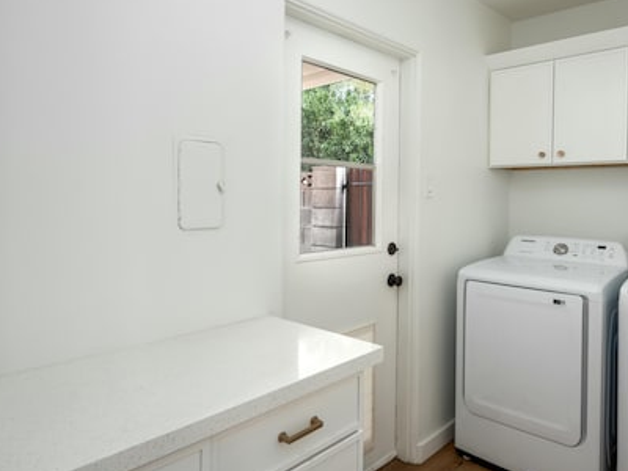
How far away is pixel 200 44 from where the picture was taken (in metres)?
1.46

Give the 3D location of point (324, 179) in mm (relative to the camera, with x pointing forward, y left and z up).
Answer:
(2031, -51, 243)

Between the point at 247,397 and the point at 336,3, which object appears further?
the point at 336,3

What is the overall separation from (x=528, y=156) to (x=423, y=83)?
812mm

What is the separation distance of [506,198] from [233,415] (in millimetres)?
2513

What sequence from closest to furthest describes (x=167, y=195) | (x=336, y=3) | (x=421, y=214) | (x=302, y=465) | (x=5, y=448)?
1. (x=5, y=448)
2. (x=302, y=465)
3. (x=167, y=195)
4. (x=336, y=3)
5. (x=421, y=214)

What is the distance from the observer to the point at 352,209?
2168mm

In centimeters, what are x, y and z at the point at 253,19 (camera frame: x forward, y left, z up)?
(158, 20, 73)

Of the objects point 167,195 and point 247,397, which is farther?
point 167,195

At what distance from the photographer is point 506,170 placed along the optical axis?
2.94 meters

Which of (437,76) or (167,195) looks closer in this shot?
(167,195)

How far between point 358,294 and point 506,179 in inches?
56.9

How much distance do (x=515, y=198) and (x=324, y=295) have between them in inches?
65.2

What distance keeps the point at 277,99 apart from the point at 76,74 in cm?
62

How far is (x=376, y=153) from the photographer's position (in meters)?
2.24

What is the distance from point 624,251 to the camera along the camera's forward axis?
2.27 meters

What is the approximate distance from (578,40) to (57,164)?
7.98ft

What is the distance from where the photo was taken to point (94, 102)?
50.7 inches

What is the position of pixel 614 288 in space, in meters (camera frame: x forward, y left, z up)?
(2.05, -1.39, -0.25)

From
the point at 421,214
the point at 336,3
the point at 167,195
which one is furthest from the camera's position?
the point at 421,214

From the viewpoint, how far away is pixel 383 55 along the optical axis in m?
2.20

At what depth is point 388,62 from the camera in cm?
223

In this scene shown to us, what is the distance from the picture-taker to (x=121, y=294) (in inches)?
54.0
